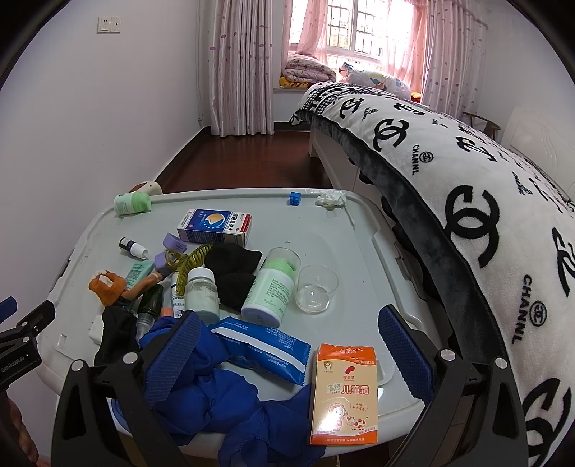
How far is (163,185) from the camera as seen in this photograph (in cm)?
114.9

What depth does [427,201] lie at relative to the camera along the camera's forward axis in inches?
10.75

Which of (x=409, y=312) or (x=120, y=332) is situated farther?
(x=409, y=312)

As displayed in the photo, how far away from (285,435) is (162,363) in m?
0.14

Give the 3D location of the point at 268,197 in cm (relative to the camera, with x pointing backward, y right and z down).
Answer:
(-43.6, -4.1, -10.3)

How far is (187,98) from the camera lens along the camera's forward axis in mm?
1273

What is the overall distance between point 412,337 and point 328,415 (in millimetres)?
140

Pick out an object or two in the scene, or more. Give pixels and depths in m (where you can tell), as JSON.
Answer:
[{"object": "blue plastic packet", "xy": [262, 350], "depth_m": 0.196}, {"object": "crumpled white tissue", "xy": [330, 198], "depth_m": 0.408}, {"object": "white bin lid", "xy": [359, 258], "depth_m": 0.333}, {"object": "orange carton", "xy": [343, 393], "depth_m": 0.172}, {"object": "clear cup", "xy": [316, 289]}, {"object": "bed", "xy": [467, 172], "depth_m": 0.232}]

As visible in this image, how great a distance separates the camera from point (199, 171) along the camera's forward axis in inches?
53.45

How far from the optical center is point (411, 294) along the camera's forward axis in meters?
0.28

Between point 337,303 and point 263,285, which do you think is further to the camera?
point 337,303

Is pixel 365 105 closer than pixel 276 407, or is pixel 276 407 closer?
pixel 276 407

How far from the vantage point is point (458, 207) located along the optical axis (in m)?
0.23

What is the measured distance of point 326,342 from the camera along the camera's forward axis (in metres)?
0.24

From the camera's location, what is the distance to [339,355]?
0.20 metres

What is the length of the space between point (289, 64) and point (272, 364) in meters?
2.17

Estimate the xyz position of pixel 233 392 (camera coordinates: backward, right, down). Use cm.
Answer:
(-15.7, -4.9, 12.3)

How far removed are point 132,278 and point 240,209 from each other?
0.23 m
